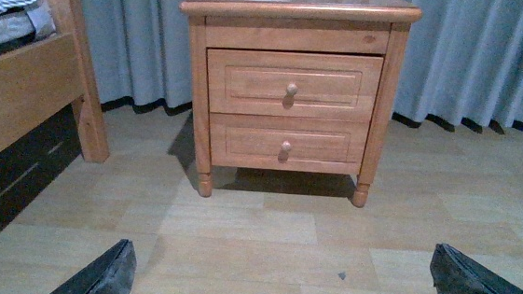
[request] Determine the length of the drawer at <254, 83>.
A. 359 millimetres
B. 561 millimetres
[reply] A
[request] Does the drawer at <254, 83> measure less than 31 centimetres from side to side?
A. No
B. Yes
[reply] B
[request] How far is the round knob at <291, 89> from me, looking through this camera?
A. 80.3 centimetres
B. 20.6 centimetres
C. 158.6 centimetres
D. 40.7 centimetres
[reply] A
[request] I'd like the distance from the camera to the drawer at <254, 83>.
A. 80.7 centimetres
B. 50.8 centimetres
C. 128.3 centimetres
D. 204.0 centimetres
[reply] A
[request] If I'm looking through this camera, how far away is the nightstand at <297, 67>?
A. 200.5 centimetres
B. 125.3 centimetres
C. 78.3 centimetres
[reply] C
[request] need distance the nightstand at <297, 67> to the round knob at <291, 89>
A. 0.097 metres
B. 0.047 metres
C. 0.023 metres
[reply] B
